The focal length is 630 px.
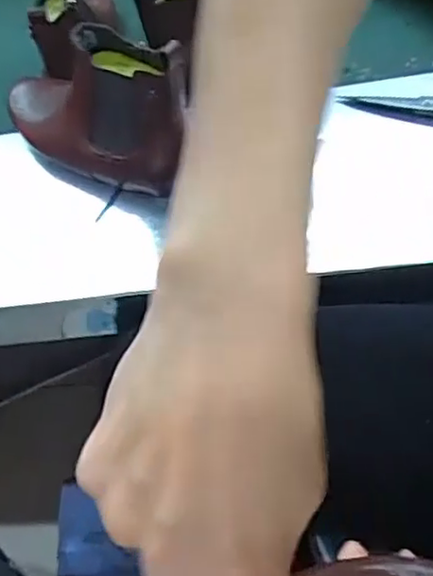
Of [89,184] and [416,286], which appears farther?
[89,184]

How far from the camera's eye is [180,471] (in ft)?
0.60

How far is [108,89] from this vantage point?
1.666 feet

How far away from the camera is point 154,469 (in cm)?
18.7

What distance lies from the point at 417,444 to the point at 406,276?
5.02 inches

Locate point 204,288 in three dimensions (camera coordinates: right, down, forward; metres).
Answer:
(-0.004, 0.000, 0.189)

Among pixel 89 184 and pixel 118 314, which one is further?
pixel 89 184

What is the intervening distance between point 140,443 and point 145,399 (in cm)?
1.3

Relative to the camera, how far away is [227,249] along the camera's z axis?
19.2cm

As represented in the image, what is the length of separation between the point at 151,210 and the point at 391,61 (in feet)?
1.08

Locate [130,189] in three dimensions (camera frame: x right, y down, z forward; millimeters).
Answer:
(-81, -94, 588)

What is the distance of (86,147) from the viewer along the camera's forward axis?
560 millimetres

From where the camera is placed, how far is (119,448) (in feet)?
0.64

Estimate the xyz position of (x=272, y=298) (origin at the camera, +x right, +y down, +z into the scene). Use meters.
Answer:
(0.017, 0.003, 0.187)

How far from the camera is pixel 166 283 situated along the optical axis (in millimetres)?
195

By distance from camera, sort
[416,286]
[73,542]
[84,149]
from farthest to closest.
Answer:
[73,542] > [84,149] > [416,286]

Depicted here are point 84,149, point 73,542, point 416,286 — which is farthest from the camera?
point 73,542

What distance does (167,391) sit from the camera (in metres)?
0.19

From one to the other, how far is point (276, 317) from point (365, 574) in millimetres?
154

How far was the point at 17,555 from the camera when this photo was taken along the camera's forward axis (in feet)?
3.85

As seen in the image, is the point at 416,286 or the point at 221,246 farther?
the point at 416,286

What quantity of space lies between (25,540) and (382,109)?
101.2 centimetres

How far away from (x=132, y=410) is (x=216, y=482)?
1.35 inches
